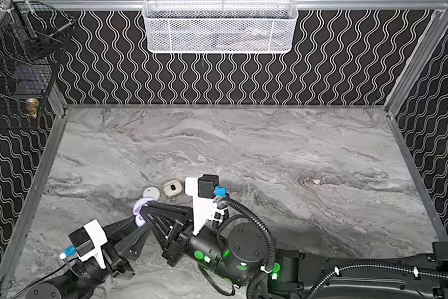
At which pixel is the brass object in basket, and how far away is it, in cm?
(32, 103), 83.7 cm
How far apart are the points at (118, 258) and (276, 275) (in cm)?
25.6
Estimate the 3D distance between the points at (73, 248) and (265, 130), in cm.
79.2
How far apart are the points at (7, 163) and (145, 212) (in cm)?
58.6
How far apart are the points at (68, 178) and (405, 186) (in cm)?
100.3
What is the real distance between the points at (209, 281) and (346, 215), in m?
0.558
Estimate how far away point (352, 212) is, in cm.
98.2
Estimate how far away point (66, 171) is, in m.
1.067
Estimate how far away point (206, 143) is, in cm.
113.0
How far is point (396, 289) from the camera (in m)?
0.449
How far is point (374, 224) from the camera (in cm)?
95.3
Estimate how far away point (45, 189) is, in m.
1.023
